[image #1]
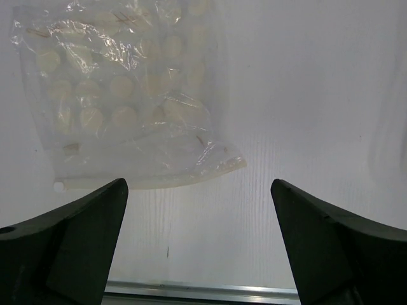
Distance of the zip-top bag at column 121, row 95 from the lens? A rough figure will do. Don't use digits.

thirty-three centimetres

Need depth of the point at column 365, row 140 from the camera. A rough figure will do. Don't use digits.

thirty-two centimetres

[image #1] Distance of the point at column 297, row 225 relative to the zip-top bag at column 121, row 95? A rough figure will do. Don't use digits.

twenty-eight centimetres

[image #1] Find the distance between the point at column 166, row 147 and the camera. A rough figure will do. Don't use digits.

thirty-three centimetres

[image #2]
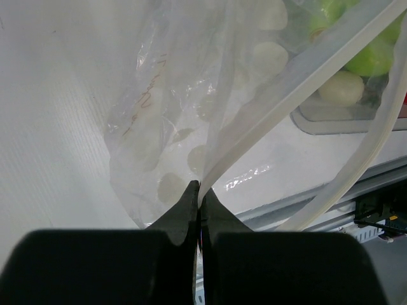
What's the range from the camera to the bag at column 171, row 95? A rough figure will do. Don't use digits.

thirty-one centimetres

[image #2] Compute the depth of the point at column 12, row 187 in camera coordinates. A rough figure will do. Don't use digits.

thirty centimetres

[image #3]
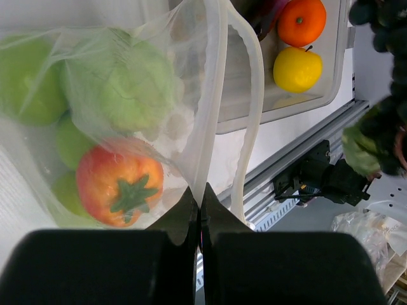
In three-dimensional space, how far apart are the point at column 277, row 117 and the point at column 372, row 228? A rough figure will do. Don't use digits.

sixty-eight centimetres

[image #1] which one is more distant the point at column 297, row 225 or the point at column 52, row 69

the point at column 52, row 69

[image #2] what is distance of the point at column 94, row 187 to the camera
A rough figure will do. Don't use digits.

thirty-three centimetres

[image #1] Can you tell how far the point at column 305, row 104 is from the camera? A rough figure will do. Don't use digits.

thirty-two centimetres

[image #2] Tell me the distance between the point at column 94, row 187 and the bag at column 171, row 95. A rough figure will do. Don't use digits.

sixteen centimetres

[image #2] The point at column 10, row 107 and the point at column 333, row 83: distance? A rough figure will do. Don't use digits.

thirty-nine centimetres

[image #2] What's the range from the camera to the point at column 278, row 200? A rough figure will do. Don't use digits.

forty-two centimetres

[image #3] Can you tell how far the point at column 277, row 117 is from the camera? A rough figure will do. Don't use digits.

thirty-seven centimetres

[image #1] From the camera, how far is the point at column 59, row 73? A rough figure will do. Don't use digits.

thirty-three centimetres

